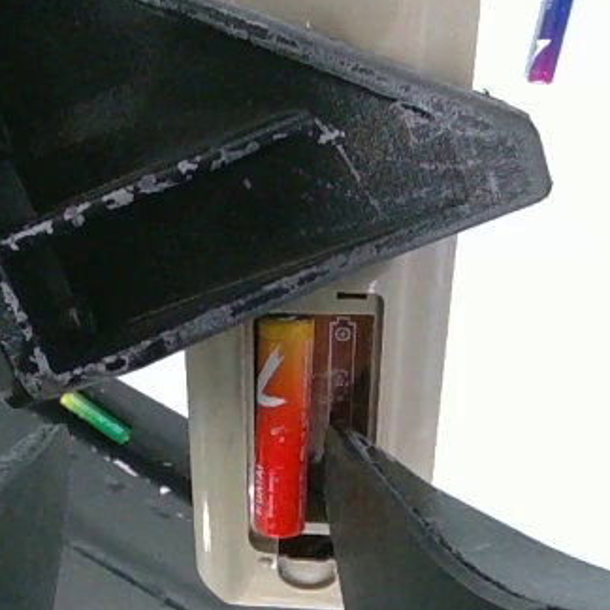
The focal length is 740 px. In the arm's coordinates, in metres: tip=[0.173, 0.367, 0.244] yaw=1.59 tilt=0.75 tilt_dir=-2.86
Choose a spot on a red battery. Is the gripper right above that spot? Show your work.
Red battery: at (283, 337)
Going straight down, the gripper lands at: (196, 443)
Offset right in the picture ≈ 0.018 m
Offset up in the picture ≈ 0.023 m
Picture right, in the arm's axes = (cos(yaw), sin(yaw)) = (cos(1.59), sin(1.59)) = (-0.019, 1.000)
Picture up, in the arm's axes = (-sin(yaw), cos(yaw)) = (-1.000, -0.019)
Move = offset right * picture right + offset up * picture up = 0.018 * (-0.019, 1.000) + 0.023 * (-1.000, -0.019) = (-0.023, 0.018) m
Goal = tip + move = (0.173, 0.367) + (-0.023, 0.018) = (0.150, 0.385) m
Length of the move = sqrt((-0.023)^2 + 0.018^2) = 0.029 m
Lined up (within 0.02 m)? 0.029 >= 0.02, so no
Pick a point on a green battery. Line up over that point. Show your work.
Green battery: at (83, 407)
Going straight down, the gripper lands at: (196, 443)
Offset right in the picture ≈ -0.125 m
Offset up in the picture ≈ -0.053 m, after correcting for the viewing angle (in raw pixels, the point is above the landing spot)
Picture right, in the arm's axes = (cos(yaw), sin(yaw)) = (cos(1.59), sin(1.59)) = (-0.019, 1.000)
Picture up, in the arm's axes = (-sin(yaw), cos(yaw)) = (-1.000, -0.019)
Move = offset right * picture right + offset up * picture up = -0.125 * (-0.019, 1.000) + (-0.053) * (-1.000, -0.019) = (0.055, -0.124) m
Goal = tip + move = (0.173, 0.367) + (0.055, -0.124) = (0.228, 0.243) m
Length of the move = sqrt(0.055^2 + (-0.124)^2) = 0.136 m
Lined up before the move (within 0.02 m)? 0.136 >= 0.02, so no
